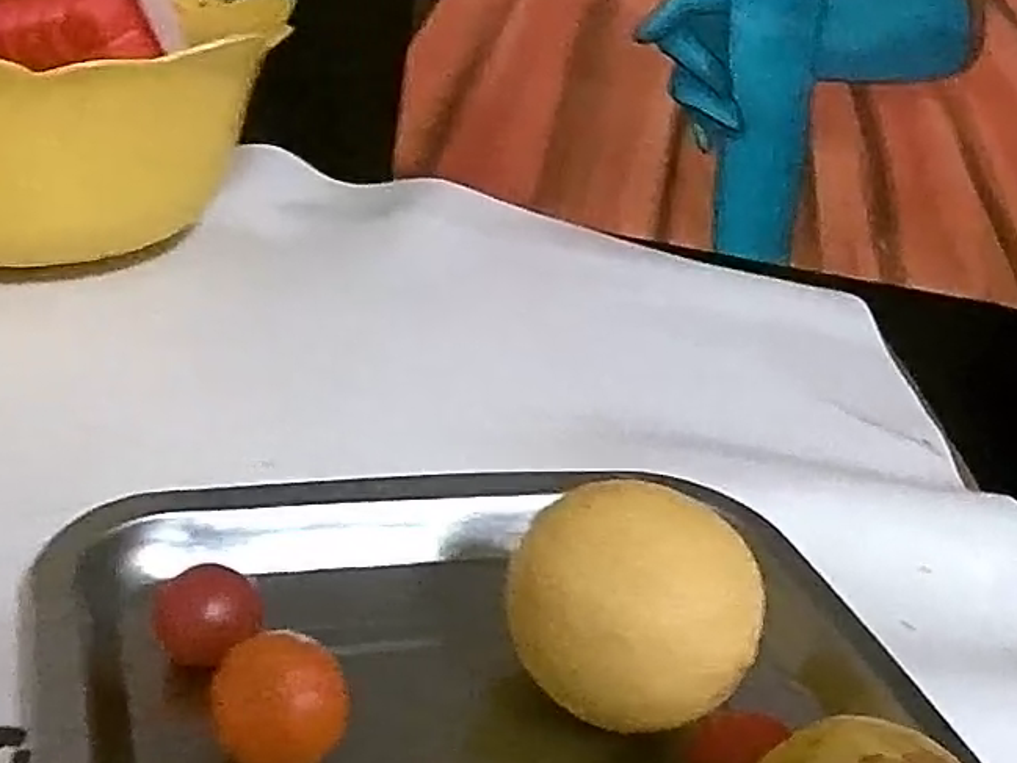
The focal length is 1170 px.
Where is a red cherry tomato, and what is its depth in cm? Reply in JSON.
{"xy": [204, 611], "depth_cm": 26.3}
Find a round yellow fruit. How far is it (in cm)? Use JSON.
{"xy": [636, 607], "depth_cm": 24.1}
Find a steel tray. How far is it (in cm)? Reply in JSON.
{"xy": [74, 658], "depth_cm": 25.0}
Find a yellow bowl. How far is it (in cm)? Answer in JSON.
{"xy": [54, 143], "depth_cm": 39.0}
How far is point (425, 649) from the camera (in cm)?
28.5
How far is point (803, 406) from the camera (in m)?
0.435
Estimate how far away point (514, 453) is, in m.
0.378
